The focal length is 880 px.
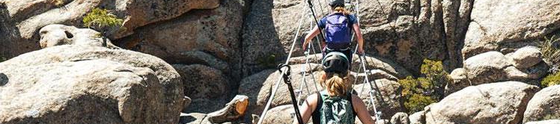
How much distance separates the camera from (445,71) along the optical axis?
2406 centimetres

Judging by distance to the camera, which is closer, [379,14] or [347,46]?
[347,46]

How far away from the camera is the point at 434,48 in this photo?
2584 centimetres

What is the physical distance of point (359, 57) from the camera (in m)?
23.7

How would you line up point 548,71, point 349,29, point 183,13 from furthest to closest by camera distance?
1. point 183,13
2. point 548,71
3. point 349,29

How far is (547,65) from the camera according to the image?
22.9 metres

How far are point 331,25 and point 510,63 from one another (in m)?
6.62

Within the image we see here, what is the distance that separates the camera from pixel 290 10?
2763 centimetres

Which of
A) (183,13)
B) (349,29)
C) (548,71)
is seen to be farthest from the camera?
(183,13)

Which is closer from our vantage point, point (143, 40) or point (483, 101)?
point (483, 101)

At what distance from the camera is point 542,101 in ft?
68.2

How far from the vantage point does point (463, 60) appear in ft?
82.1

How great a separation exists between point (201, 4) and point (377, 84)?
658 cm

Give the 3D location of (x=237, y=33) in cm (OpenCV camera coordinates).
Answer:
(-131, -87, 2752)

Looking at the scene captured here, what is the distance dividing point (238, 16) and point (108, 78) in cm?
762

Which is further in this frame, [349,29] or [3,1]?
[3,1]

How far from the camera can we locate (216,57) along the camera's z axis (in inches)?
1071

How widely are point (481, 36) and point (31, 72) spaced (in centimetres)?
1213

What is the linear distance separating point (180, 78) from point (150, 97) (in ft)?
5.99

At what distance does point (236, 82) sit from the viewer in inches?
1060

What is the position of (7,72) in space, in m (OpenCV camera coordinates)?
(-6.54, 0.26, 21.58)

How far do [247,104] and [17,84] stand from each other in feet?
21.3

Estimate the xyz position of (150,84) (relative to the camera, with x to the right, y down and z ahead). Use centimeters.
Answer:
(-315, 54, 2167)
